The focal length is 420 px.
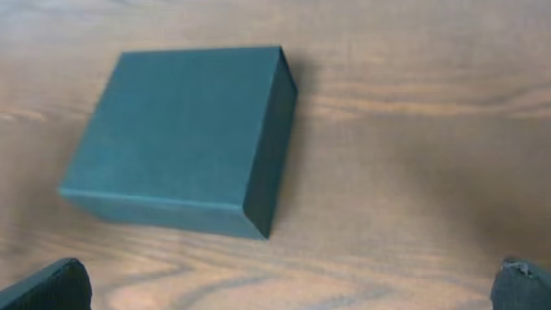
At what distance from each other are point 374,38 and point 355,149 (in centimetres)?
15.8

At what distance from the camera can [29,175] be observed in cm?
55.7

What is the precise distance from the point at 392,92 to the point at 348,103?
50 mm

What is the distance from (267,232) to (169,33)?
35.9cm

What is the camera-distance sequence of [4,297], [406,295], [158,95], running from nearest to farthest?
[4,297] < [406,295] < [158,95]

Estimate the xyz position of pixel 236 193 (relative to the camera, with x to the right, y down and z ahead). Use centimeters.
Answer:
(-3.3, 3.3, 36.4)

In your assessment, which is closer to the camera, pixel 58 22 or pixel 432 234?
pixel 432 234

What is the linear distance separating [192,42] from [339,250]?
36.6 centimetres

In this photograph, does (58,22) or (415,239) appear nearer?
(415,239)

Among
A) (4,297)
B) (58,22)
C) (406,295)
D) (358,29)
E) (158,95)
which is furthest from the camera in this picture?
(58,22)

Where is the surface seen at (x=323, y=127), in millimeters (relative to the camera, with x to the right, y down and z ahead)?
(54, -31, 469)

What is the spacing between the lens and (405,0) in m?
0.526

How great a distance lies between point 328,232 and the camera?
0.411m

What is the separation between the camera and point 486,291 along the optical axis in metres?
0.350

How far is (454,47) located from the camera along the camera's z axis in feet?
1.550

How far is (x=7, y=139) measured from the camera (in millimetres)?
604

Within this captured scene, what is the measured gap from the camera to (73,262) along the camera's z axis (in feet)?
0.300

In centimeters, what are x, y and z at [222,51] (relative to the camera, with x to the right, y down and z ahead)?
(-5.7, -11.2, 45.0)

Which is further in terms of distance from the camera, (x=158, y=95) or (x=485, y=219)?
(x=158, y=95)

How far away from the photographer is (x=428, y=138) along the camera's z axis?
1.407 feet

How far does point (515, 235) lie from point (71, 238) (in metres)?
0.462

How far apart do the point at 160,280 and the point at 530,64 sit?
0.450m

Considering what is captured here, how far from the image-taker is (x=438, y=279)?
364mm
